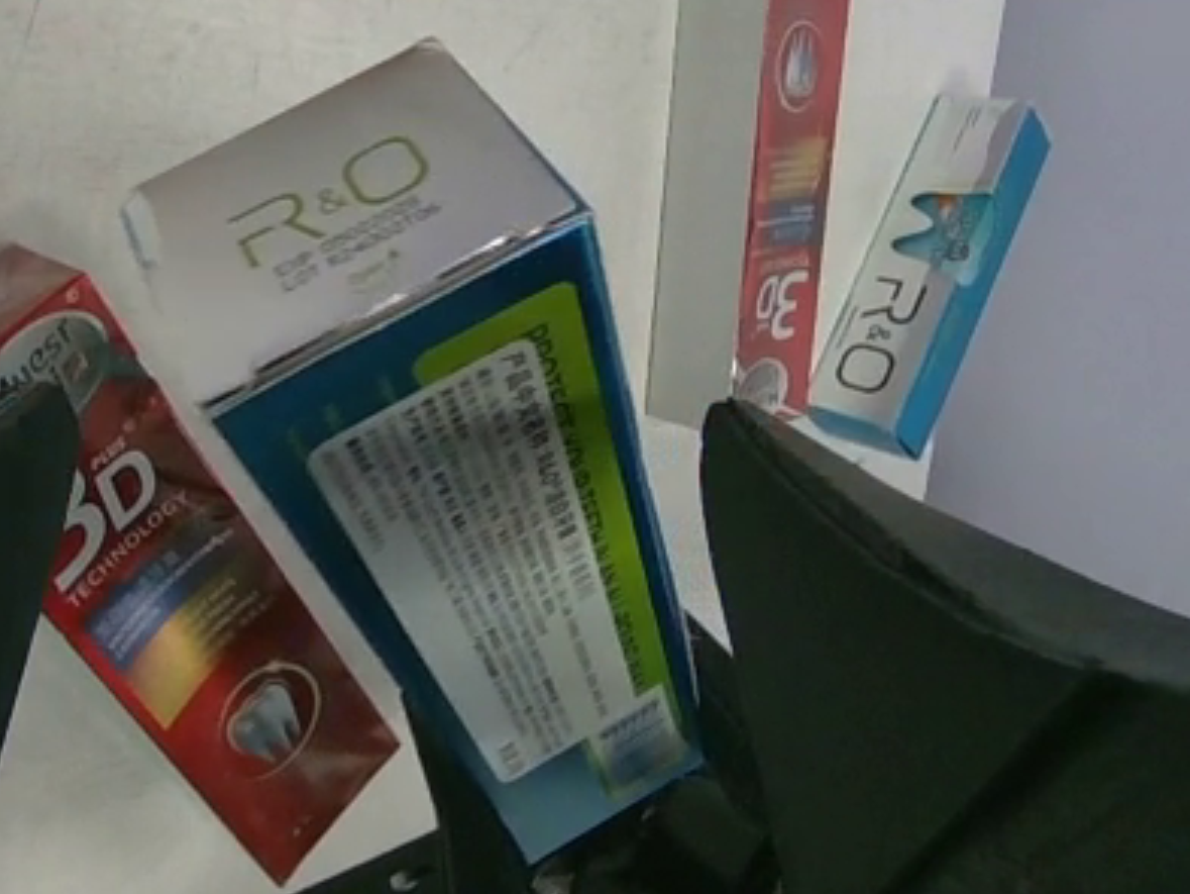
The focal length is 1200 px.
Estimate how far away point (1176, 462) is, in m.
0.656
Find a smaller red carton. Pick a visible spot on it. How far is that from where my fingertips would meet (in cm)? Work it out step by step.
Where the fingertips would meet: at (383, 420), depth ≈ 14.9 cm
Smaller red carton: at (171, 595), depth ≈ 30.9 cm
Ahead = object depth - fingertip depth = 30.9 - 14.9 = 16.0 cm
Right of the fingertips ≈ -6.1 cm
Down from the fingertips ≈ 6.4 cm
Total distance = sqrt(ahead^2 + right^2 + down^2) = sqrt(16.0^2 + (-6.1)^2 + 6.4^2) = 18.3 cm
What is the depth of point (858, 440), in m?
0.577
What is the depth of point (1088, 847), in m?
0.065
